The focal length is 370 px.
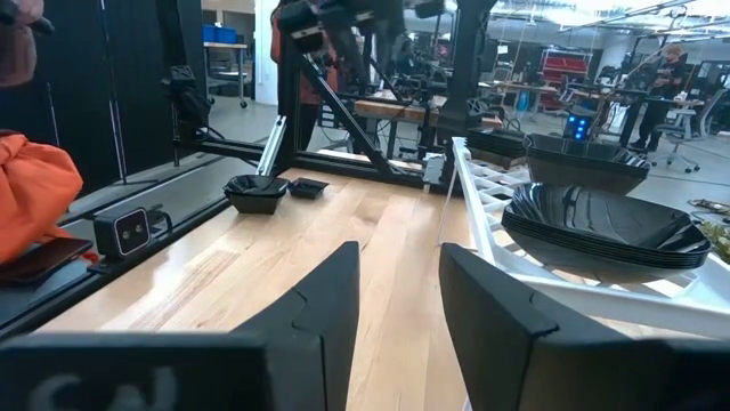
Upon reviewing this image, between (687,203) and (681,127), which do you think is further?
(681,127)

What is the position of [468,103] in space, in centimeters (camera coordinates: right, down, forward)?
(18.7, -18.7, 66.8)

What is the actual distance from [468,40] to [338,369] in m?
0.679

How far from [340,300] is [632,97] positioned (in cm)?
509.0

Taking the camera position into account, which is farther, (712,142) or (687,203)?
(712,142)

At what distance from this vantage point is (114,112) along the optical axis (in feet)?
7.694

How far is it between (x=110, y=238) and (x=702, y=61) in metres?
5.389

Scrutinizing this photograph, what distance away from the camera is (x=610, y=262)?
0.172 metres

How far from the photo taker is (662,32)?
3852 millimetres

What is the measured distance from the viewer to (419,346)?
0.340 meters

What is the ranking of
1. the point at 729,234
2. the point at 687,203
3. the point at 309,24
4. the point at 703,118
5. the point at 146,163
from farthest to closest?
the point at 703,118
the point at 687,203
the point at 146,163
the point at 309,24
the point at 729,234

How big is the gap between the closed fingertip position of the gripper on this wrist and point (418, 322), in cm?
28.3

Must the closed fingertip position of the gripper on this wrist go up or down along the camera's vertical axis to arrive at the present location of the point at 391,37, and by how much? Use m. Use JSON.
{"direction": "up", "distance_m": 0.205}

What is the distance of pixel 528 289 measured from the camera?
0.075m

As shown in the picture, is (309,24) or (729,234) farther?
(309,24)

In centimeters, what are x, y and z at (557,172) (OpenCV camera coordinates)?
(16.6, -2.9, 31.8)

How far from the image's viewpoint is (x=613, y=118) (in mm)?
4095

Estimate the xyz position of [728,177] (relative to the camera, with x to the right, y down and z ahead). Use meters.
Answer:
(3.600, -0.288, 3.631)

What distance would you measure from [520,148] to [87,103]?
258.8 centimetres

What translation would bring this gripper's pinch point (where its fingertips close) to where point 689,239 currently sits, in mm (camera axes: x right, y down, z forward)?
(158, -2, 81)

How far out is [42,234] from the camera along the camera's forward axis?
39.3 centimetres

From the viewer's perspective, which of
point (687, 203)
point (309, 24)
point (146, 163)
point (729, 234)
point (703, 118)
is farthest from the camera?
point (703, 118)

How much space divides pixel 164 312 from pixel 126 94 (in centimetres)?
261.8

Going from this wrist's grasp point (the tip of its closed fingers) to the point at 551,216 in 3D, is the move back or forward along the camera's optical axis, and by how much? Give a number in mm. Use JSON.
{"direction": "forward", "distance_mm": 97}

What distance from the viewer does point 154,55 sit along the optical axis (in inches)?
101.18

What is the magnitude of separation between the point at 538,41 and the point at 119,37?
3943mm

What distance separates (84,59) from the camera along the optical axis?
209.5cm
